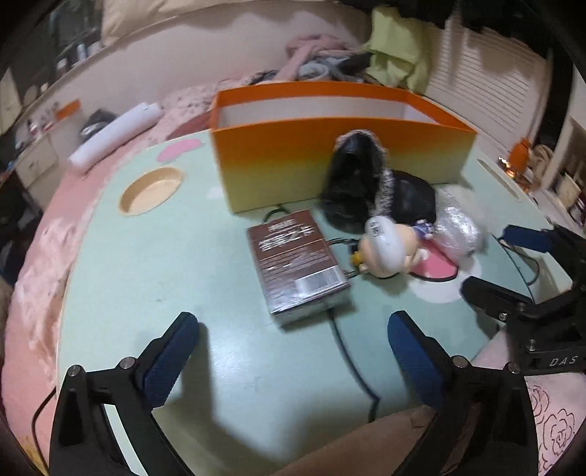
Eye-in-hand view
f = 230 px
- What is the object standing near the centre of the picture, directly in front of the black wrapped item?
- It is a small dark brown box with pale printed text and a light label.
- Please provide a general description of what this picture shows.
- A robotic gripper is positioned over a pale green table holding a small brown box, a figurine, black and silver wrapped items, and a large orange and yellow container, with a cluttered room behind.
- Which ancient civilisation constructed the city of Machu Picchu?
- The Inca civilisation
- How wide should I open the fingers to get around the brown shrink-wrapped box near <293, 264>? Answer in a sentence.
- Measured across, the brown shrink-wrapped box near <293, 264> comes to 3.8 cm.
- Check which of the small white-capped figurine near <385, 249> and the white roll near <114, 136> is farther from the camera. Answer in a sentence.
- Of the small white-capped figurine near <385, 249> and the white roll near <114, 136>, the one with the larger depth is the white roll.
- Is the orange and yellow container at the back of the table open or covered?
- The container appears to be open at the top.
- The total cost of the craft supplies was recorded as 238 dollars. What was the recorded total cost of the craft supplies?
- The recorded total cost was 238 dollars.
